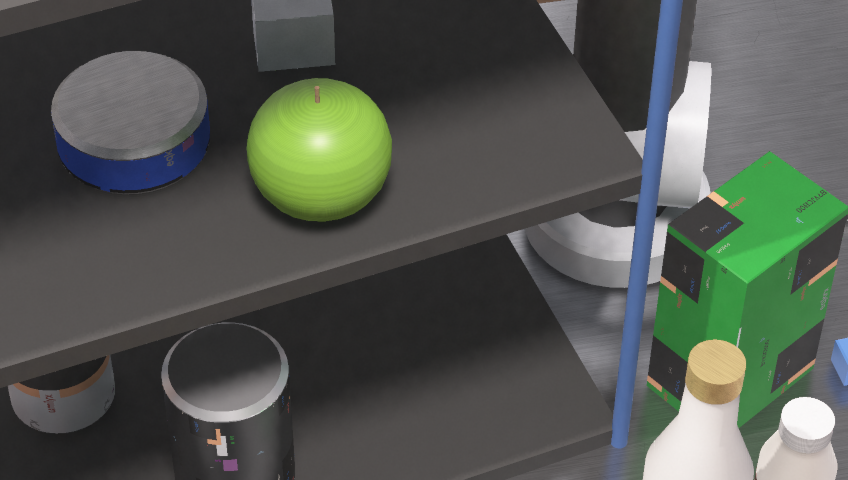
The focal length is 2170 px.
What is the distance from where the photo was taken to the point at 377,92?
124.3 cm

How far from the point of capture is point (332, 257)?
1.158 m

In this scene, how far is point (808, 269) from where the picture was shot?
1321mm

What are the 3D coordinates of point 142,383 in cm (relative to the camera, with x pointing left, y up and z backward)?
(18.1, -9.2, -139.5)

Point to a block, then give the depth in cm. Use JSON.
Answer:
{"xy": [293, 33], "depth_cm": 123.5}

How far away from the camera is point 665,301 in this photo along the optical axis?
1.345 meters

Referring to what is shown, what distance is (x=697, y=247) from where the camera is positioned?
128.8cm

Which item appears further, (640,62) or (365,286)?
(365,286)

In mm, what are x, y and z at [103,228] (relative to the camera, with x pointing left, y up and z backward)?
(173, 6, -1171)

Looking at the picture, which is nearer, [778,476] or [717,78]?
[778,476]

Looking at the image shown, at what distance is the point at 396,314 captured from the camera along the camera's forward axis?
1435 millimetres

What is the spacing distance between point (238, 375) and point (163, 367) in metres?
0.045

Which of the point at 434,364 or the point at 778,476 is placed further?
the point at 434,364

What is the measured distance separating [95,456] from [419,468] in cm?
20.2

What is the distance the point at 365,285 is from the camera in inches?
57.17

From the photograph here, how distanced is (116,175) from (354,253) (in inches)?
5.35

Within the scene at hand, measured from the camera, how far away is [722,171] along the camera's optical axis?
1546mm

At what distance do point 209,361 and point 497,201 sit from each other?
0.205m
